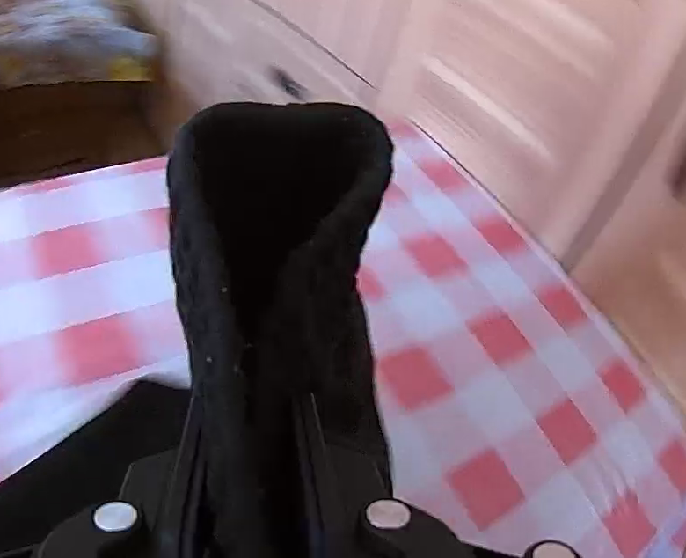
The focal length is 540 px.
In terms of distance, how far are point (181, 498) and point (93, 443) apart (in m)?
0.256

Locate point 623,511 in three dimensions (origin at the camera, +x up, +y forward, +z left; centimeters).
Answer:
(-19.9, 40.2, -25.4)

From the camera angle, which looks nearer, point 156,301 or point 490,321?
point 156,301

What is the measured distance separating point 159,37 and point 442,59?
106.4cm

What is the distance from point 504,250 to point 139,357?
0.405m

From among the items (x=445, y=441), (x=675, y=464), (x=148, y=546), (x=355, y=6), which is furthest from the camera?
(x=355, y=6)

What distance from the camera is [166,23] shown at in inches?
52.69

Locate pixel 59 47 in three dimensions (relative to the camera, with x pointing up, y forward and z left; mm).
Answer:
(602, 1159, 703)

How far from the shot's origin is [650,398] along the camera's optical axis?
50.6cm

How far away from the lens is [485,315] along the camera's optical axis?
0.510 m

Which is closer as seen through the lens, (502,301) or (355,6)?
(502,301)

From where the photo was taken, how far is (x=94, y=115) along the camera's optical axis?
4.607 ft

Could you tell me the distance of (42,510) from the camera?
10.35 inches

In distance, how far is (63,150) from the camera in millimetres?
1419

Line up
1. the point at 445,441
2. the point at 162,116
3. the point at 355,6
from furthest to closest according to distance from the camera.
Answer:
1. the point at 162,116
2. the point at 355,6
3. the point at 445,441

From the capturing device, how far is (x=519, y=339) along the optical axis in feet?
1.646

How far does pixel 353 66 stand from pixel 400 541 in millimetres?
827

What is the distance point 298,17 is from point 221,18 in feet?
1.009

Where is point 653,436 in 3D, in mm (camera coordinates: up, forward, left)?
(-155, 473, -323)

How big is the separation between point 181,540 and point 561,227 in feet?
1.996

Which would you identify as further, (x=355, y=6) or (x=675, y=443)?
(x=355, y=6)

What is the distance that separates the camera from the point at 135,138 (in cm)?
155.4

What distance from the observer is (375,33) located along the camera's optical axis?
753 mm
